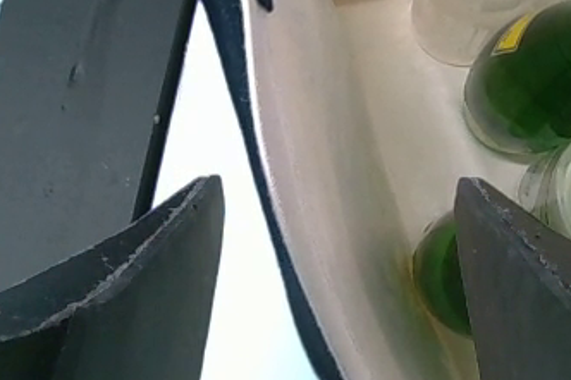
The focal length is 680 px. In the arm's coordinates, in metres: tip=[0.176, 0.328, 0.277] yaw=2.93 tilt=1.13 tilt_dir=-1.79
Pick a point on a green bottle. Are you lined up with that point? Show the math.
Green bottle: at (539, 79)
Where the gripper would land if lowered straight down: (336, 245)
Error right in the picture: about 0.089 m
Error up in the picture: about 0.066 m
Picture right, in the arm's axes = (cos(yaw), sin(yaw)) = (cos(2.93), sin(2.93)) = (-0.978, 0.210)
Picture up, in the arm's axes = (-sin(yaw), cos(yaw)) = (-0.210, -0.978)
Move = error right * picture right + error up * picture up = 0.089 * (-0.978, 0.210) + 0.066 * (-0.210, -0.978) = (-0.101, -0.046) m
Goal = tip + move = (0.176, 0.328) + (-0.101, -0.046) = (0.075, 0.282) m
Length of the move = sqrt((-0.101)^2 + (-0.046)^2) = 0.111 m
Lined up (within 0.02 m)? 0.111 >= 0.02, so no
